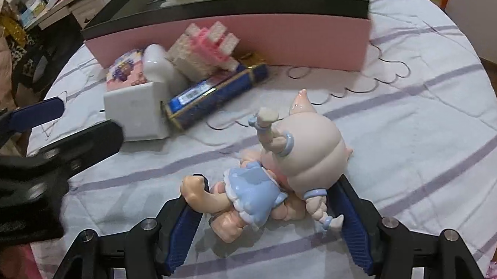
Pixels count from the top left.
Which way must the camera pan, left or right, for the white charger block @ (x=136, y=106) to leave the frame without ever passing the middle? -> Right.
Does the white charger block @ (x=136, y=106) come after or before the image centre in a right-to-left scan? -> After.
